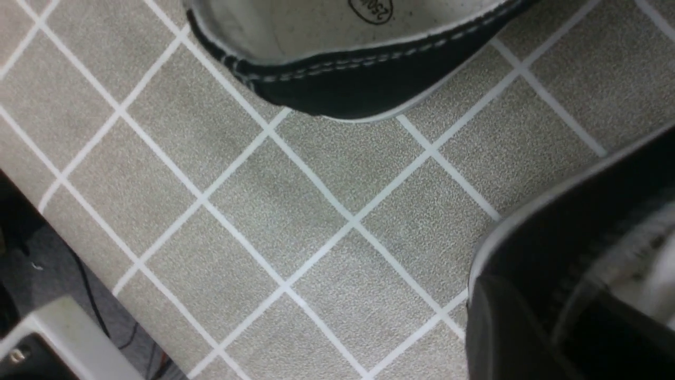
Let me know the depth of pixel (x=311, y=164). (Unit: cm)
17.9 centimetres

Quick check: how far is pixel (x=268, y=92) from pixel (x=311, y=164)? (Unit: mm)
73 millimetres

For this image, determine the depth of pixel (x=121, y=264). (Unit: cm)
20.1 centimetres

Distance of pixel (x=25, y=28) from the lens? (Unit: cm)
19.3 centimetres

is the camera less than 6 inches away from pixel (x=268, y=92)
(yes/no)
yes

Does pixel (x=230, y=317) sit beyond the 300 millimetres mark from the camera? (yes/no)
no

